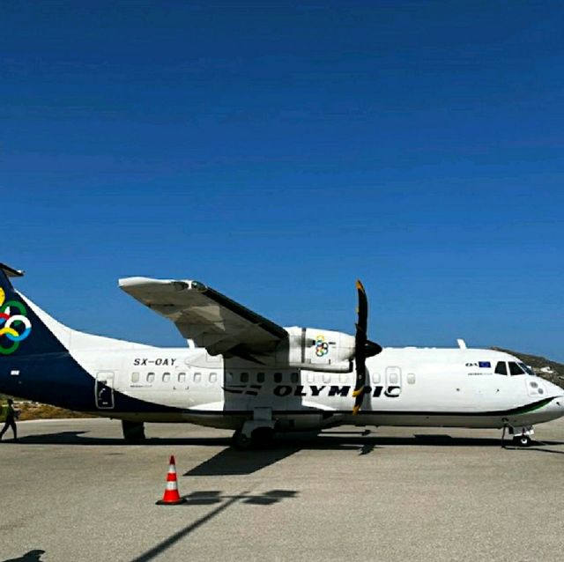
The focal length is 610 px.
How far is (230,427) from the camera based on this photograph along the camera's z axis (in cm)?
1970

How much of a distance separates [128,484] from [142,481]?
1.62ft

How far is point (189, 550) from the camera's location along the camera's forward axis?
24.2 feet

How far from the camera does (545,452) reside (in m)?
17.9

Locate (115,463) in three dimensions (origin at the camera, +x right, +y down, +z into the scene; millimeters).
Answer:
(-4290, 4698, 15555)

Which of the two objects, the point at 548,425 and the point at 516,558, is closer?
the point at 516,558

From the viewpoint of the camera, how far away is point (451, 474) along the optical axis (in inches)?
530

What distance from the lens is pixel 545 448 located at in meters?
18.9

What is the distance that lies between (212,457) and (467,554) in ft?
35.3

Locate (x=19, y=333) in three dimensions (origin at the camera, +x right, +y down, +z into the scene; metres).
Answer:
(-8.98, 1.80, 20.73)

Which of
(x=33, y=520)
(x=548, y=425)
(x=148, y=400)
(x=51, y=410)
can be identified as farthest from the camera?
(x=51, y=410)

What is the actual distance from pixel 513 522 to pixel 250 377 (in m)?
11.5

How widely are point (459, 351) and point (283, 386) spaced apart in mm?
5987

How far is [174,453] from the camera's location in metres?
17.9

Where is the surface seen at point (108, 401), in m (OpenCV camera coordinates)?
(-5.67, 3.94, 19.81)

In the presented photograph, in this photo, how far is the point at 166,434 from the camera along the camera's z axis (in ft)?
81.6

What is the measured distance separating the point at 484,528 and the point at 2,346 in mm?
17487

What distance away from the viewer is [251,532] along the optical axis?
8227mm

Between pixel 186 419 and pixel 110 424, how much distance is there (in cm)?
1417

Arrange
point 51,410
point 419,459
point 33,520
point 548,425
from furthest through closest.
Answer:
point 51,410 → point 548,425 → point 419,459 → point 33,520

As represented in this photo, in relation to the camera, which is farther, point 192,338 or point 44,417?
point 44,417

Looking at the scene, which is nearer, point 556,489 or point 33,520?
point 33,520

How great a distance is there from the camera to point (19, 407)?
47.8 m
